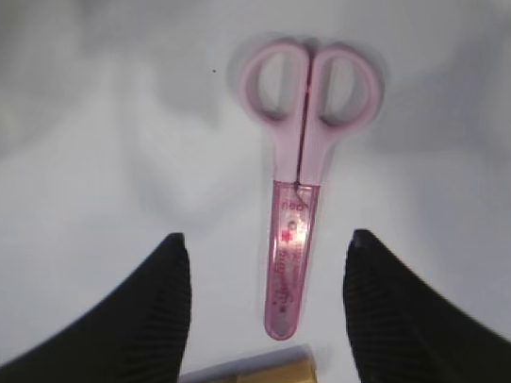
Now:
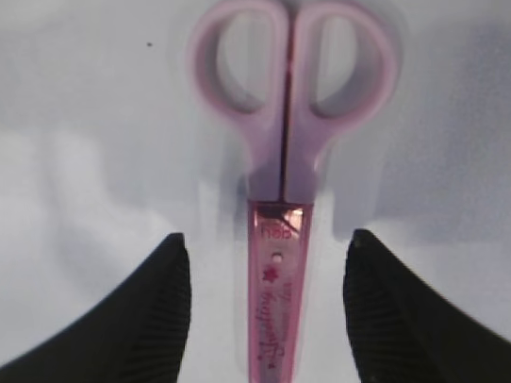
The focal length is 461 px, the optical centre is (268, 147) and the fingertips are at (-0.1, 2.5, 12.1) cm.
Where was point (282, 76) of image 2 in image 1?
[303, 96]
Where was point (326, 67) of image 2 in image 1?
[333, 90]
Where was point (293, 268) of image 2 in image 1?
[303, 233]
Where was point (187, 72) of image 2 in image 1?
[238, 91]
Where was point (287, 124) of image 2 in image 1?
[304, 128]
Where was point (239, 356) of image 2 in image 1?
[259, 301]
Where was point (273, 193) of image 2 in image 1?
[292, 177]
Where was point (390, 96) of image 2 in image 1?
[375, 114]
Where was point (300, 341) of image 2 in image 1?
[305, 293]
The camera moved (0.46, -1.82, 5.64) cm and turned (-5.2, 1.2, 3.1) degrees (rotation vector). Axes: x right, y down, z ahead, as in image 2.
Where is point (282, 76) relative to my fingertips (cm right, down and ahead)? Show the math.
In image 1: (303, 96)
Lens distortion: small
With the camera's turn undone = (303, 96) rotated by (5.2, -1.2, -3.1) degrees = (290, 52)
Shift in y = 52 − 76 = -24 px
Pixels from centre = 52 − 147 = -95 px
Depth = (focal length × move down − pixels from centre × move ahead) / shift = (461 × (-1.82) − (-95) × 5.64) / (-24) = (-839.02 − (-535.8)) / (-24) = -303.22 / (-24) = 12.6 cm
Right of the camera = (x − centre x) × depth / focal length = (282 − 268) × 12.6 / 461 = 0.4 cm
Down from the camera = (y − centre y) × depth / focal length = (76 − 147) × 12.6 / 461 = -1.9 cm
From the fingertips = (right, down, depth) − fingertips = (0.4, -1.9, 12.6) − (-0.1, 2.5, 12.1) = (0.5, -4.4, 0.5) cm
Is that point where the fingertips would close? no
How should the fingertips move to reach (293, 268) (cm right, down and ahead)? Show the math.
In image 1: (303, 233)
Lens distortion: small
With the camera's turn undone = (303, 233) rotated by (5.2, -1.2, -3.1) degrees = (296, 189)
Shift in y = 189 − 268 = -79 px
Pixels from centre = 189 − 147 = 42 px
Depth = (focal length × move down − pixels from centre × move ahead) / shift = (461 × (-1.82) − 42 × 5.64) / (-79) = (-839.02 − 236.88) / (-79) = -1075.9 / (-79) = 13.6 cm
Right of the camera = (x − centre x) × depth / focal length = (293 − 268) × 13.6 / 461 = 0.7 cm
Down from the camera = (y − centre y) × depth / focal length = (268 − 147) × 13.6 / 461 = 3.6 cm
From the fingertips = (right, down, depth) − fingertips = (0.7, 3.6, 13.6) − (-0.1, 2.5, 12.1) = (0.8, 1.1, 1.5) cm
Is that point where the fingertips would close? maybe
